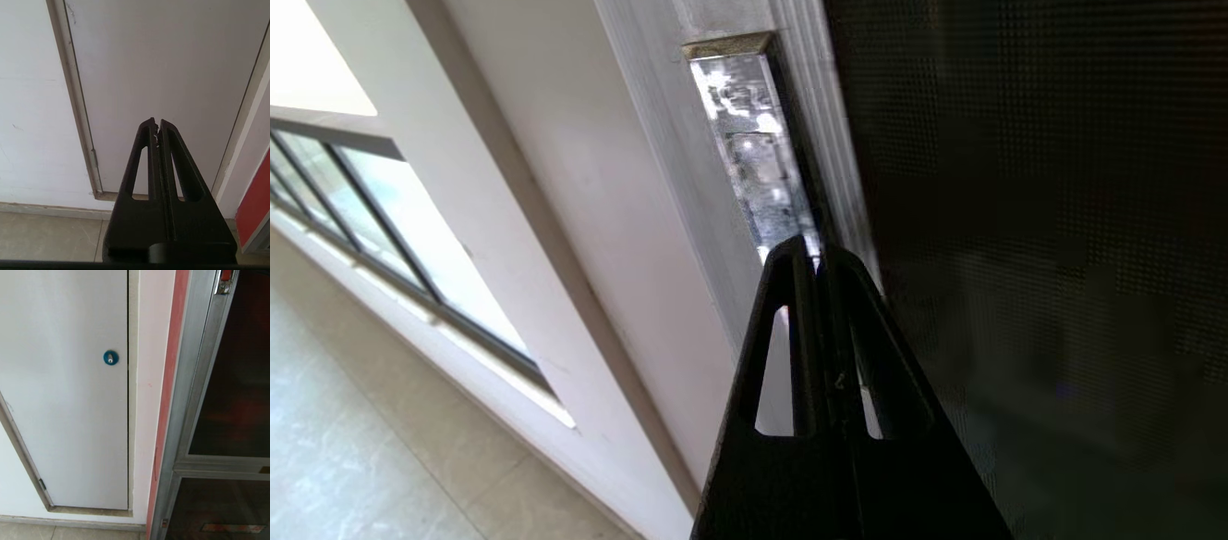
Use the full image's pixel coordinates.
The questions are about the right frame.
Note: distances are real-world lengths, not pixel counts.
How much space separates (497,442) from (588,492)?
0.598 meters

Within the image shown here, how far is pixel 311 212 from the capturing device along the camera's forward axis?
10.511 ft

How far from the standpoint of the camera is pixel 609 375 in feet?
3.164

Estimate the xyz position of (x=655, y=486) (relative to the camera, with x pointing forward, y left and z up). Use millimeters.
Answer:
(1196, 185, -428)

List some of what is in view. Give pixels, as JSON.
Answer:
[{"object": "shiny latch plate", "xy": [750, 149]}, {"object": "door", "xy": [1075, 264]}]

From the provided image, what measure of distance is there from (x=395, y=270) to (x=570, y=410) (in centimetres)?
143.9

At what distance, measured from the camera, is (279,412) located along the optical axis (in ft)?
9.374

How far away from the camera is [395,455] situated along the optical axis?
235.1 centimetres

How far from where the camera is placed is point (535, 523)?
1.880m

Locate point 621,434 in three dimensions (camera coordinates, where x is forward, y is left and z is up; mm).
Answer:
(1139, 240, -309)

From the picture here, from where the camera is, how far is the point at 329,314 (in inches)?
141.61

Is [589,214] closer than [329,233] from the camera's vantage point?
Yes

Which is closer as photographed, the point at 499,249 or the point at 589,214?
the point at 589,214

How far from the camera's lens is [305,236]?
11.677ft

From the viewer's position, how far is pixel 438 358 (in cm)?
250.5

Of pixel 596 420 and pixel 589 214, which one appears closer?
pixel 589 214

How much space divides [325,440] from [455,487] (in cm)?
90.1

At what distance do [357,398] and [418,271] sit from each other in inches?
44.40
